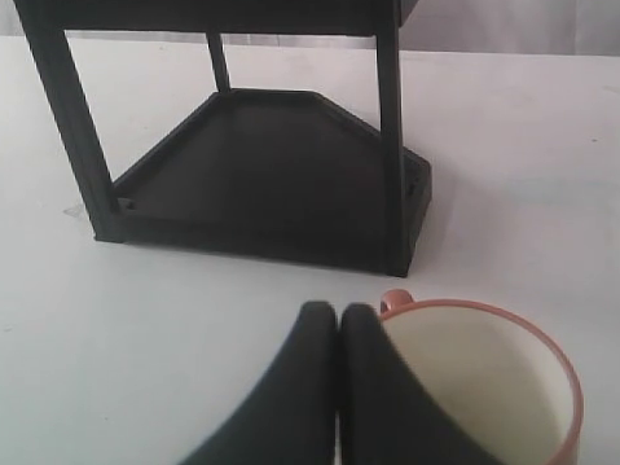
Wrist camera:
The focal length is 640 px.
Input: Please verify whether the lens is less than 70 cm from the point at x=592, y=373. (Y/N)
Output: Y
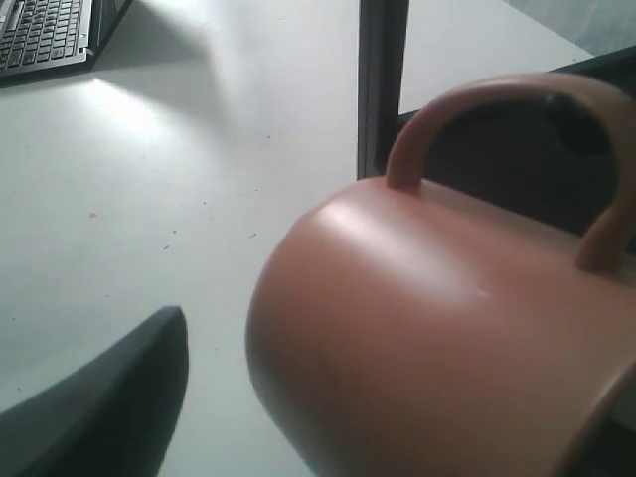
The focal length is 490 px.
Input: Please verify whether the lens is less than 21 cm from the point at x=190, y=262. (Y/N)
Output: N
